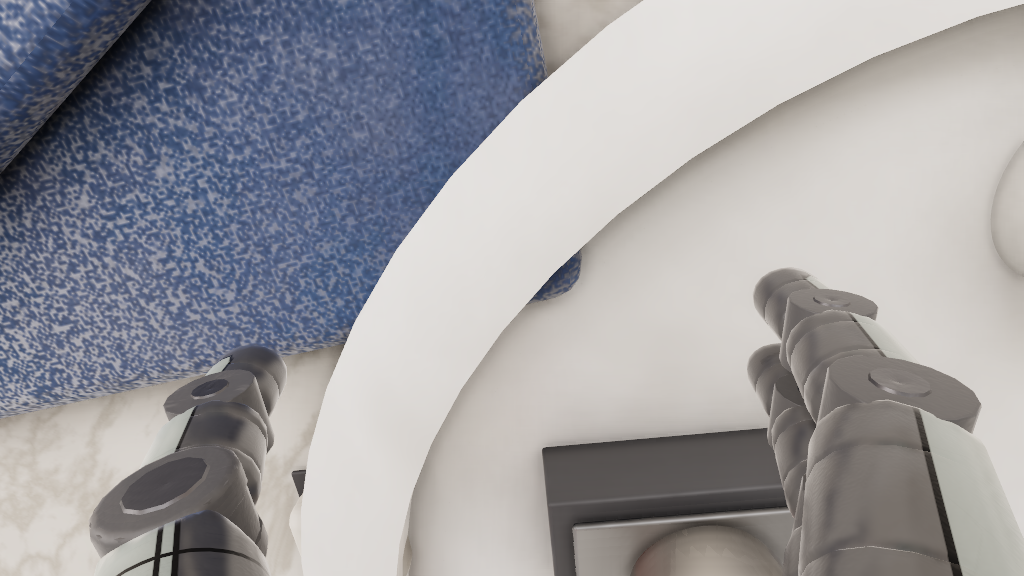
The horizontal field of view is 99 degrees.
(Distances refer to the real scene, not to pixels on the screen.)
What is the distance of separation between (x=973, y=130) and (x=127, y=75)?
309 millimetres

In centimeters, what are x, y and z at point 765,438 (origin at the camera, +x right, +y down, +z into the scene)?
(12.1, 7.2, 21.2)

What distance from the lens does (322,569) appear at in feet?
0.728

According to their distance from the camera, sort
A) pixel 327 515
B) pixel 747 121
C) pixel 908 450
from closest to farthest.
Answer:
pixel 908 450, pixel 747 121, pixel 327 515

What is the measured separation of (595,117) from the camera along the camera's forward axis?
0.482 ft

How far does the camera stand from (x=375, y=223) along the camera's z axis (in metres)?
0.167

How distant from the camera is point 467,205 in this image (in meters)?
0.160

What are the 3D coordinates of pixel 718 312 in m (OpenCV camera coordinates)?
(0.092, 0.011, 0.197)

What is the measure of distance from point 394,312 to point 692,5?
0.146m

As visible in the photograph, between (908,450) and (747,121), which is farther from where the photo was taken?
(747,121)

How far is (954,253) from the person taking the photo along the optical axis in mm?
188

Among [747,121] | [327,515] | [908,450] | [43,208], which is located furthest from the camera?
[327,515]

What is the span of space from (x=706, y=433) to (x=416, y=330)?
0.152m

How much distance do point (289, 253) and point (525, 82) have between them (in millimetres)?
109

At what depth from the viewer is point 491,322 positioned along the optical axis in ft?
0.554

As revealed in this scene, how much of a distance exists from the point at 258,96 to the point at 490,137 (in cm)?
8.0

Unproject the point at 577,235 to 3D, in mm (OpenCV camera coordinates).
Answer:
(23, -19, 157)

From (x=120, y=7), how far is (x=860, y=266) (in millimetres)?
281

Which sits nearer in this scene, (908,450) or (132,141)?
(908,450)

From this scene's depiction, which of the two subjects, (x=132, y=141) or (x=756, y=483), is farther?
(x=756, y=483)

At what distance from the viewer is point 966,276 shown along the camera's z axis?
191 mm

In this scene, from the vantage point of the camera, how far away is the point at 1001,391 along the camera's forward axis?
0.212 metres

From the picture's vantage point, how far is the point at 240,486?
7.6cm
